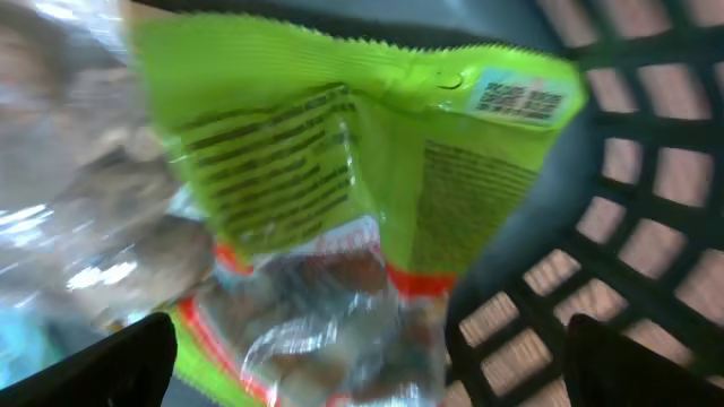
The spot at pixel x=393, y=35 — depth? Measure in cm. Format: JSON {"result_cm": 13.7}
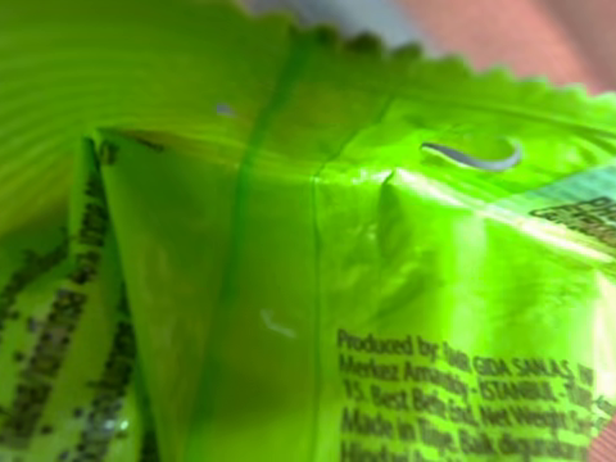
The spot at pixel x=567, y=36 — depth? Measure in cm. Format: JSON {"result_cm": 47.2}
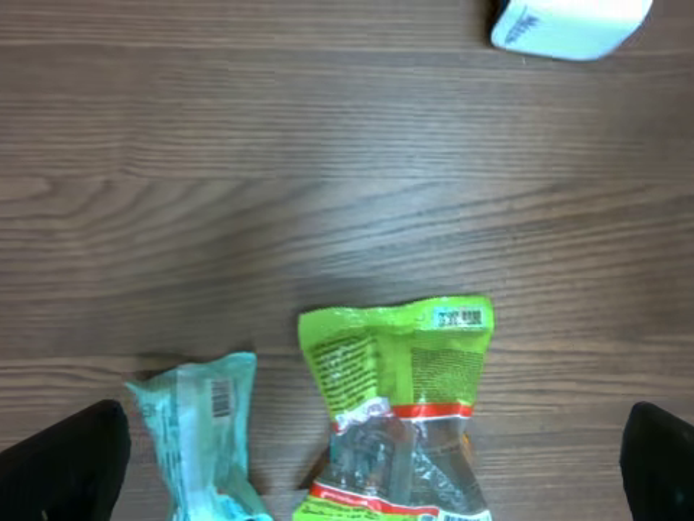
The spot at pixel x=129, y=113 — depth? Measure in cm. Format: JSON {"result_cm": 32.9}
